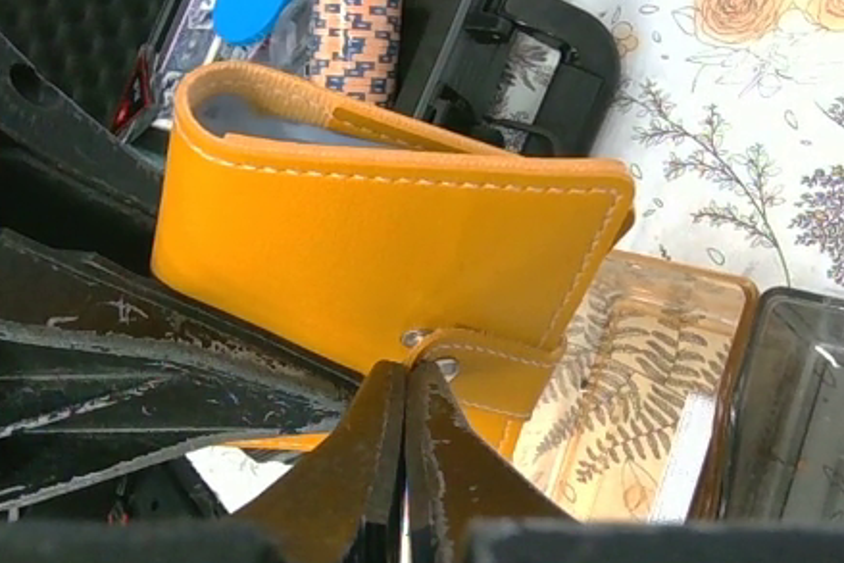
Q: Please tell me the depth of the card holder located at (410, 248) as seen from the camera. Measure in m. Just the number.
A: 0.127
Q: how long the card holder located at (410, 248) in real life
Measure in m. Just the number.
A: 0.070
